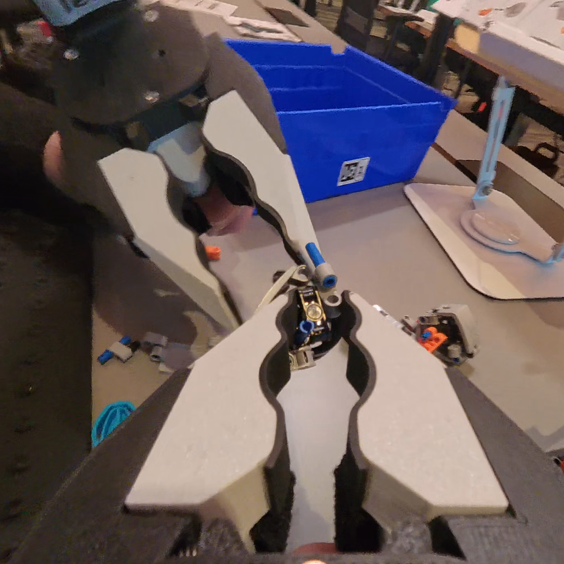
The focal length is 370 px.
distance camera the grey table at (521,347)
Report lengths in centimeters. About 30.1 cm.
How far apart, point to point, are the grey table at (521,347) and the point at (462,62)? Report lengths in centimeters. About 245.3 cm.
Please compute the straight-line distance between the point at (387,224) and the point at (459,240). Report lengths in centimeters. About 8.5 cm.
